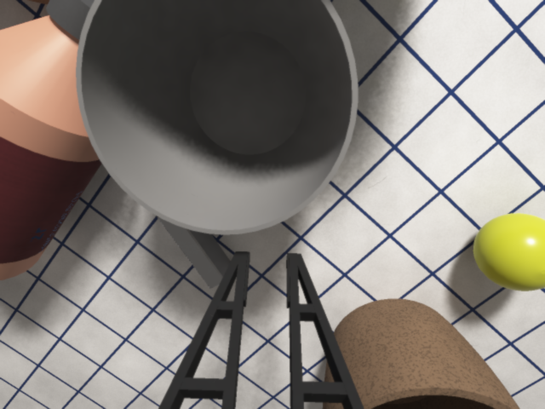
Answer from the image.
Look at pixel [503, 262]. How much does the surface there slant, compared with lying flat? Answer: about 48°
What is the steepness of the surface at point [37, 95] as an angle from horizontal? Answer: about 40°
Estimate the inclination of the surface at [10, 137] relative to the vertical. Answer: about 68°
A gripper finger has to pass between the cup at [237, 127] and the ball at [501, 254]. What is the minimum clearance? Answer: about 9.8 cm
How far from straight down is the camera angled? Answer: about 21°
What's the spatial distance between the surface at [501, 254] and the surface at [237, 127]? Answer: about 14.7 cm
